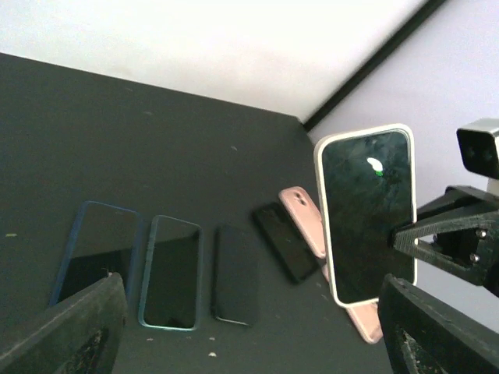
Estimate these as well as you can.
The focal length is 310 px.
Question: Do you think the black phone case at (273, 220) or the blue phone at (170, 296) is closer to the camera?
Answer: the blue phone

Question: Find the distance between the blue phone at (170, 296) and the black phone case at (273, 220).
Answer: approx. 25.1cm

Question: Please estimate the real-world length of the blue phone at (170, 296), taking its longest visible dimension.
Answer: approx. 14.5cm

